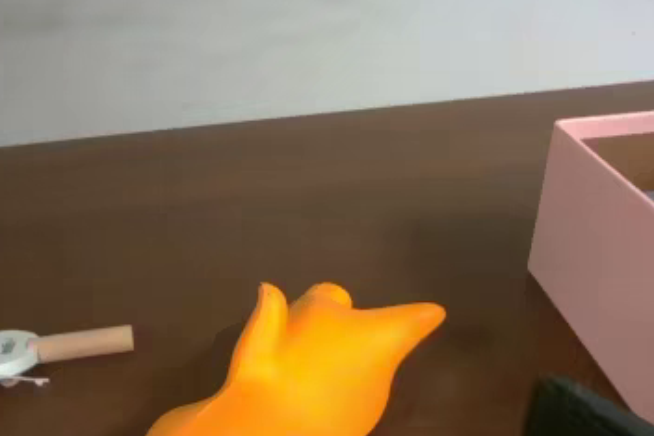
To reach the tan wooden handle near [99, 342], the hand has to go left.
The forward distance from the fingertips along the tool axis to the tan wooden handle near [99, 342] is 0.199 m.
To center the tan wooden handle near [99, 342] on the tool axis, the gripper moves 0.081 m to the left and 0.151 m down.
